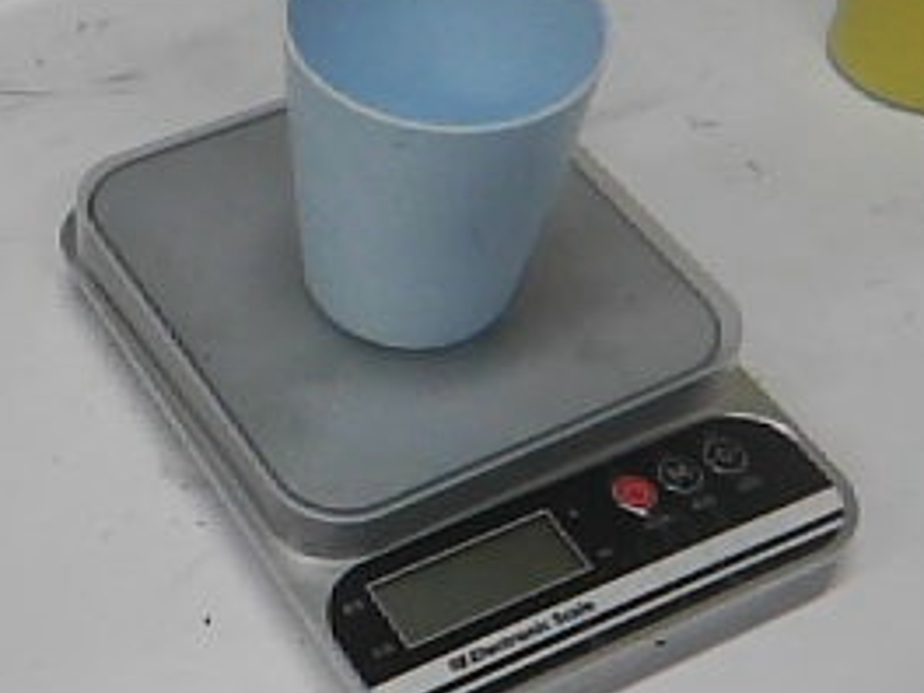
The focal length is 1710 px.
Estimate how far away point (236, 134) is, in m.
0.49
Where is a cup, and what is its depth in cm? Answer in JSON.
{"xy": [446, 43], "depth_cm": 43.3}
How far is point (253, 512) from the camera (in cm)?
43.8
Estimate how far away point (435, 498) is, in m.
0.42
